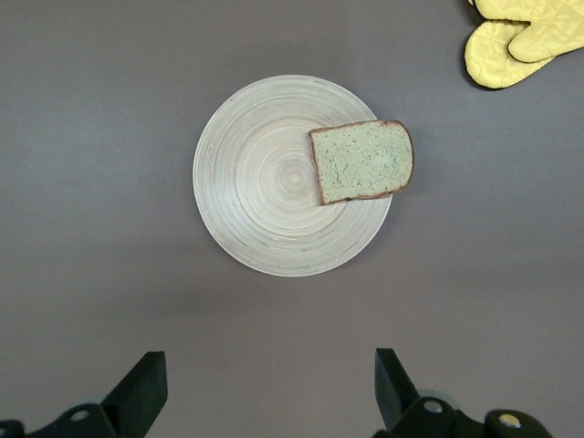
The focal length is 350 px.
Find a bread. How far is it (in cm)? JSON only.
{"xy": [363, 159], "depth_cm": 51.1}
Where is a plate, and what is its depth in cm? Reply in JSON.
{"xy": [254, 172], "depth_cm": 55.7}
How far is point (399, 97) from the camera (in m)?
0.54
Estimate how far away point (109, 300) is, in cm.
60.4
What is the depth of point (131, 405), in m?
0.12
